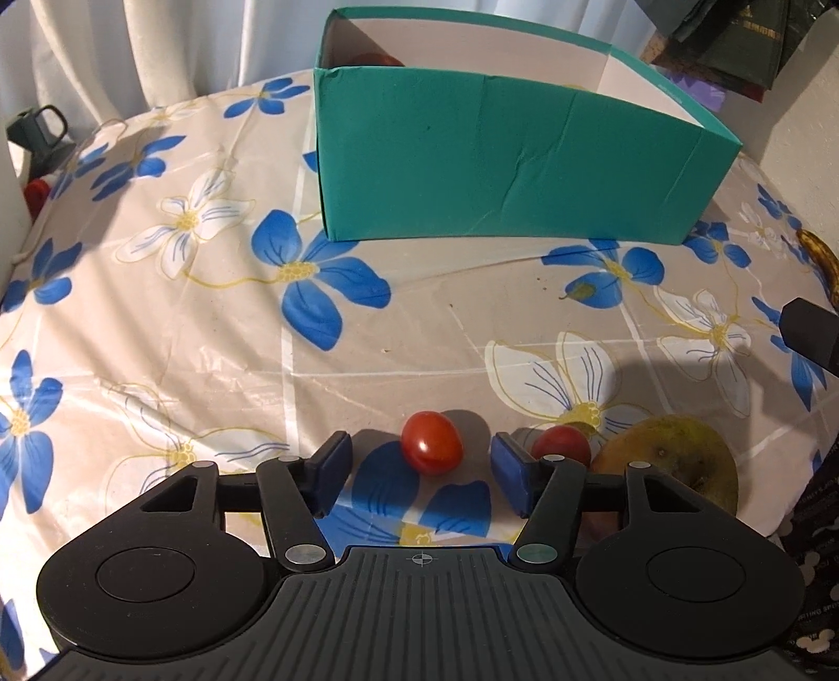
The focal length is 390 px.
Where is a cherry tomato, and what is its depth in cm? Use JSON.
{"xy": [431, 443], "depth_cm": 14.9}
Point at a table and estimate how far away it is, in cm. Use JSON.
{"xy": [158, 325], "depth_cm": 18.5}
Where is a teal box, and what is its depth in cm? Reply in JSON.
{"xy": [504, 168], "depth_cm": 19.4}
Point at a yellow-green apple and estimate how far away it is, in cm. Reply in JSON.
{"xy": [677, 461], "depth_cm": 11.5}
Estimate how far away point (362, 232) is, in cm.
22.4
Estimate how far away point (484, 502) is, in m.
0.158
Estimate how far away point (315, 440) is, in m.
0.165
